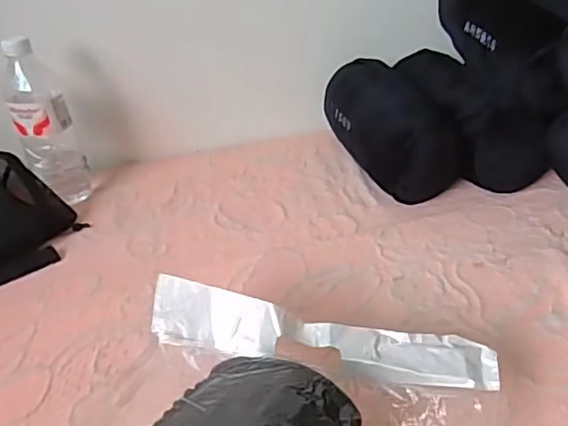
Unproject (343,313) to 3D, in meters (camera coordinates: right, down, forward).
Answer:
(0.061, 0.101, 0.583)

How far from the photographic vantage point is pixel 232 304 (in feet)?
1.608

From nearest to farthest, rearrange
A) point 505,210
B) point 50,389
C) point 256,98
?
point 50,389 < point 505,210 < point 256,98

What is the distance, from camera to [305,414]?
367 millimetres

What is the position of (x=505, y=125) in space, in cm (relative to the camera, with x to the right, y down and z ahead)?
(27.2, -10.8, 68.6)

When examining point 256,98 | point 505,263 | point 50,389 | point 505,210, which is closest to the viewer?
point 50,389

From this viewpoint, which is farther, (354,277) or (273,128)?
(273,128)

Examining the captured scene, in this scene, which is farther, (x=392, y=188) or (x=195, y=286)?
(x=392, y=188)

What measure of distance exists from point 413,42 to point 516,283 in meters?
0.589

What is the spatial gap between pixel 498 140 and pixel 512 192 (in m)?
0.076

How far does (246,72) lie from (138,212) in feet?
1.362

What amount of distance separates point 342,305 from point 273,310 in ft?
0.449

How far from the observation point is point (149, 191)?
86.0cm

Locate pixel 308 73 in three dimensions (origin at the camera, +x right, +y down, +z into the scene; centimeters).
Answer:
(5.0, -26.5, 110.7)

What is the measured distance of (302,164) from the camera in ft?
2.862

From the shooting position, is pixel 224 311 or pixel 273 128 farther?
pixel 273 128

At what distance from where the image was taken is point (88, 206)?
838mm

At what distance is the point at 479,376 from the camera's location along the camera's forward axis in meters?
0.423

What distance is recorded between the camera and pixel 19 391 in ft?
1.833

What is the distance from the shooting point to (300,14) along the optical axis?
107.9 cm

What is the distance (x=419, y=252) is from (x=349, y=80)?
32.4cm

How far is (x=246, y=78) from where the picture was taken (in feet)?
3.649

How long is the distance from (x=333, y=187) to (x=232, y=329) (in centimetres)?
35.7
